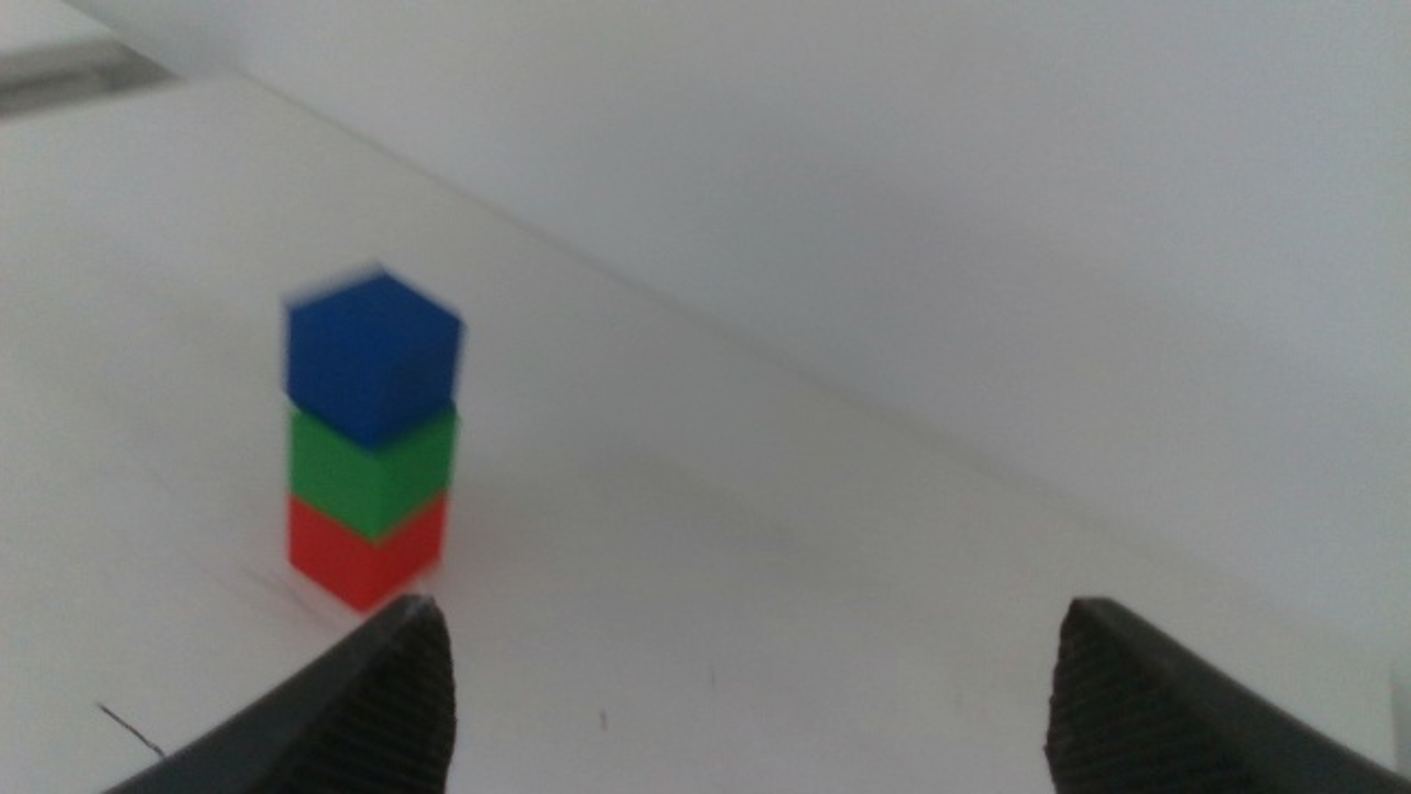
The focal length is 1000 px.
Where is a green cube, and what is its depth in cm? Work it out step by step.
Position in the image: (369, 486)
Edge pixels: (289, 474), (450, 474)
Size in pixels = 450 - 289 = 161 px
Actual size ~ 7.0 cm
Distance from the camera = focal length * actual size / size in pixels = 1000 * 7.0 / 161 = 43.5 cm
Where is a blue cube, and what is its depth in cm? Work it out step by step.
Position in the image: (375, 338)
Edge pixels: (287, 305), (448, 405)
Size in pixels = sqrt((448 - 287)**2 + (405 - 305)**2) = 190 px
Actual size ~ 7.9 cm
Distance from the camera = focal length * actual size / size in pixels = 1000 * 7.9 / 190 = 41.6 cm
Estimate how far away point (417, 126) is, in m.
0.793
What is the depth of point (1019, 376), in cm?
66.1
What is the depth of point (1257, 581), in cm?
65.2
